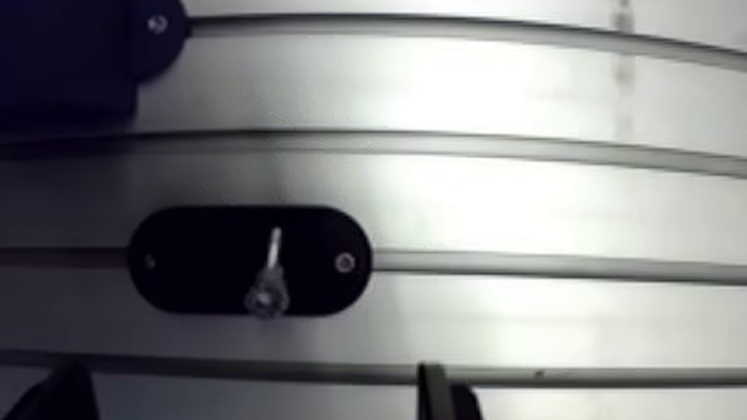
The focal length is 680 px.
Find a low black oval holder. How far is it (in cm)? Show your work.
Location: (200, 243)
Endpoints: (128, 261), (372, 261)
Size in the image = 372 - 128 = 244 px
Physical size ≈ 10.4 cm
Distance = focal length × physical size / size in the image = 680 × 10.4 / 244 = 29.0 cm
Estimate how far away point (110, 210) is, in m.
0.28
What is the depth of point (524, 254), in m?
0.29
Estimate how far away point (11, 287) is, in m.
0.29
